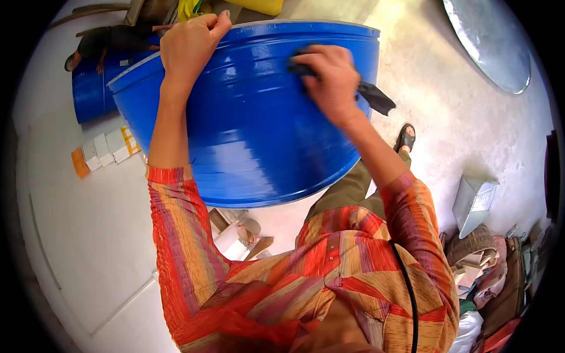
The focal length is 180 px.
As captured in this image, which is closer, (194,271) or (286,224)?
(194,271)

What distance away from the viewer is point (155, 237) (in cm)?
21.2

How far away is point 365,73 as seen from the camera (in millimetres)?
461

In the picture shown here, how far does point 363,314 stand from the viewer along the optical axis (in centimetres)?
14.2

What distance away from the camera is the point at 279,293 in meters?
0.184

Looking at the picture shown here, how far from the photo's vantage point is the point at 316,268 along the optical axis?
22.4cm

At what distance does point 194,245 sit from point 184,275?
0.171 ft

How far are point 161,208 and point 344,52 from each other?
36.5 centimetres

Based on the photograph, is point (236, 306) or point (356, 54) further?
point (356, 54)

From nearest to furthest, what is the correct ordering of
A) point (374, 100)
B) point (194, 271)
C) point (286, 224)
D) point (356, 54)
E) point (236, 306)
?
point (236, 306), point (194, 271), point (374, 100), point (356, 54), point (286, 224)

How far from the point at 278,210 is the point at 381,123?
1.292 metres

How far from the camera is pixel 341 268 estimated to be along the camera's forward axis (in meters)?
0.223

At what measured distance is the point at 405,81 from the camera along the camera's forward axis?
0.779 metres

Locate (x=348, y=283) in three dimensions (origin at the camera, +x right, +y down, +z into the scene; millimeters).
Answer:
(89, 143, 201)

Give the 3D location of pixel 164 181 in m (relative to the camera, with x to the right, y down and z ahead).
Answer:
(-0.177, 0.007, 0.230)

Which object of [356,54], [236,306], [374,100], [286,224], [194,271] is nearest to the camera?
[236,306]

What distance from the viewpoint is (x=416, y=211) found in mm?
238

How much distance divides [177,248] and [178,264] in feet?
0.080

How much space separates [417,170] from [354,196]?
72.3 cm

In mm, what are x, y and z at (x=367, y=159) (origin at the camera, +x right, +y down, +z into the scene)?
(146, -30, 288)

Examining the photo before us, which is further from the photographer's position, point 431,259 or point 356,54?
point 356,54

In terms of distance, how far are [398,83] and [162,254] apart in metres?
1.227

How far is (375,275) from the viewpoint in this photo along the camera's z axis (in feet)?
0.634
